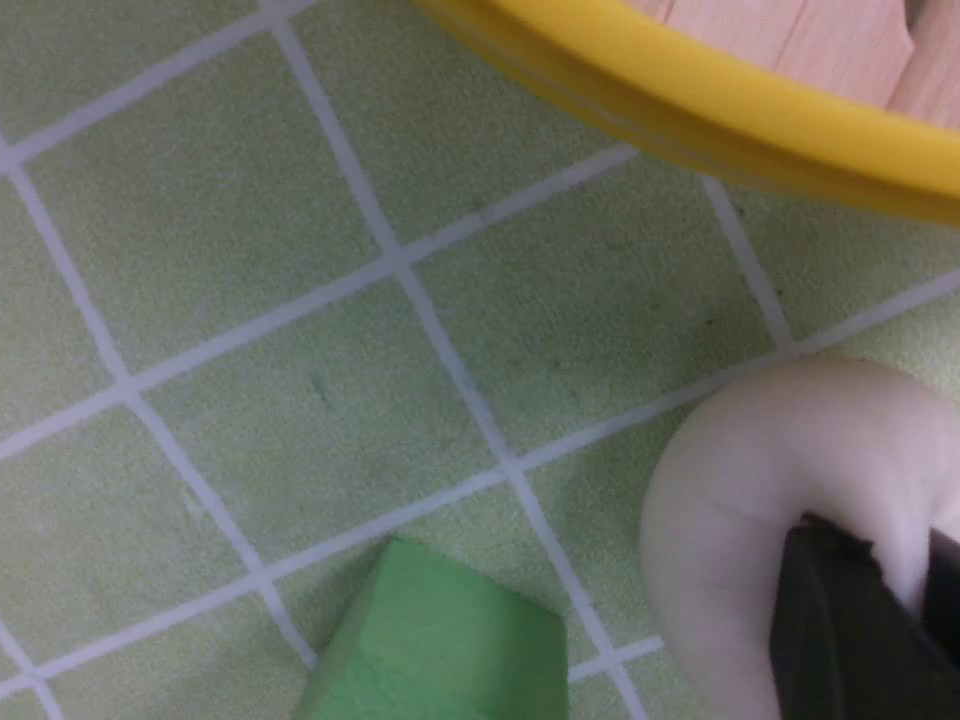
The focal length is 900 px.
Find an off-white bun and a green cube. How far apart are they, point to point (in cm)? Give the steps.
Off-white bun: pixel (830, 438), depth ~ 11.4 cm
Green cube: pixel (448, 648), depth ~ 12.8 cm
Gap across the image ~ 5.8 cm
Depth gap = 12.8 - 11.4 = 1.4 cm
Distance = sqrt(gap across the image**2 + depth gap**2) = sqrt(5.8**2 + 1.4**2) = 6.0 cm
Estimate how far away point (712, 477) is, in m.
0.12
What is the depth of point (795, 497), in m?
0.12
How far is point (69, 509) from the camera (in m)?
0.15
